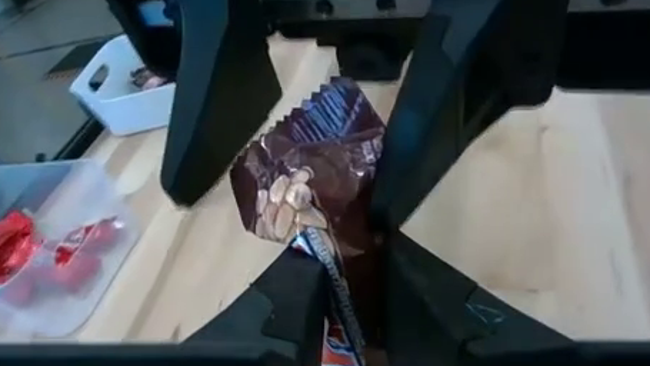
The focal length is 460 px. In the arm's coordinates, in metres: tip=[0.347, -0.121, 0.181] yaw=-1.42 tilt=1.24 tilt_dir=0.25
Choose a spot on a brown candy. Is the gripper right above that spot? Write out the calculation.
Brown candy: at (312, 176)
Where the gripper would land: (351, 246)
Gap right in the image ≈ -0.003 m
Gap up in the image ≈ -0.001 m
Image right, in the arm's axes = (cos(yaw), sin(yaw)) = (cos(-1.42), sin(-1.42)) = (0.150, -0.989)
Image up, in the arm's axes = (-sin(yaw), cos(yaw)) = (0.989, 0.150)
Move = gap right · image right + gap up · image up = -0.003 · (0.150, -0.989) + (-0.001) · (0.989, 0.150) = (-0.001, 0.003) m
Goal = tip + move = (0.347, -0.121) + (-0.001, 0.003) = (0.346, -0.118) m
Distance to move = √((-0.001)² + 0.003²) = 0.003 m
Lined up (within 0.02 m)? 0.003 < 0.02, so yes
